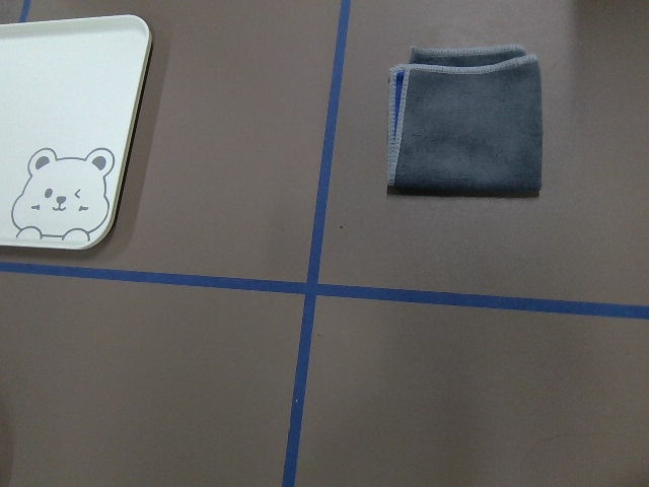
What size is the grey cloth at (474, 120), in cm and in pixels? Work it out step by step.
True size ≈ 12.7 cm
Edges: (389, 120), (541, 120)
Apparent size = 541 − 389 = 152 px
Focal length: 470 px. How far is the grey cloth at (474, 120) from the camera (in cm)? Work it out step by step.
Distance from the camera = focal length × true size ÷ apparent size = 470 × 12.7 ÷ 152 = 39.3 cm
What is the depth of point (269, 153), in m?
0.45
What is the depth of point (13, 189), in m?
0.50
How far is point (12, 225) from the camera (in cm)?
48.6
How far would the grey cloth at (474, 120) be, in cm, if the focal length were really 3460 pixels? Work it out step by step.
Distance from the camera = focal length × true size ÷ apparent size = 3460 × 12.7 ÷ 152 = 289.1 cm
